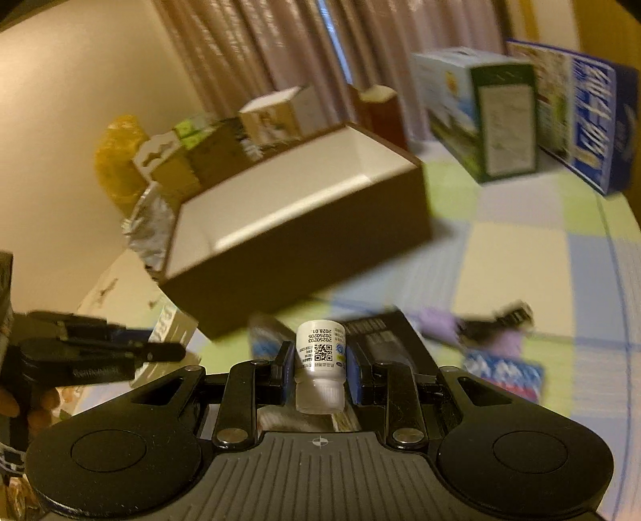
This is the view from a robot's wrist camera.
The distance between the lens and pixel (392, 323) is 272 mm.
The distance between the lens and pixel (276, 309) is 393 mm.
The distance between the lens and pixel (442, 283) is 337 mm.
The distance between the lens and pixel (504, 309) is 258 mm.
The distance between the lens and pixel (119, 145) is 1202 mm.
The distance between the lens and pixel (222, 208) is 532 mm.
